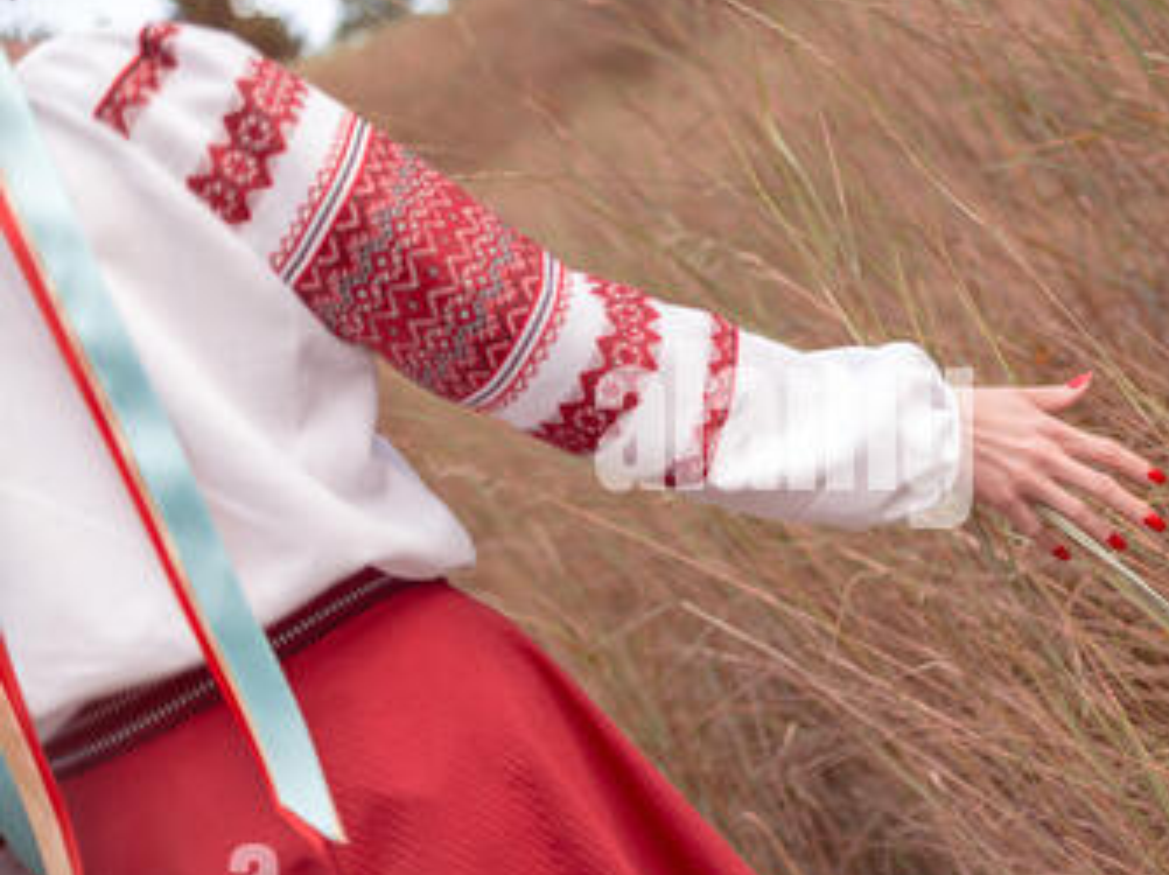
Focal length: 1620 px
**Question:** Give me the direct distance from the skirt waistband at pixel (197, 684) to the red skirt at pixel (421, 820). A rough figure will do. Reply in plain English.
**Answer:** Between the skirt waistband at pixel (197, 684) and the red skirt at pixel (421, 820), the distance is 163 mm.

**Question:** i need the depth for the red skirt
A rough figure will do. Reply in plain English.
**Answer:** From the lens, the red skirt is about 1020 mm away.

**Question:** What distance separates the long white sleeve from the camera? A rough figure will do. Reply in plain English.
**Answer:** In this image, the depth of the long white sleeve is roughly 1018 mm.

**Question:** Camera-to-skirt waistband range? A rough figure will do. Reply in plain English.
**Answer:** Along the camera's viewing axis, the skirt waistband is 1010 mm out.

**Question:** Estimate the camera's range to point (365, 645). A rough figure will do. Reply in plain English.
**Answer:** Point (365, 645) lies at roughly 1061 mm from the camera.

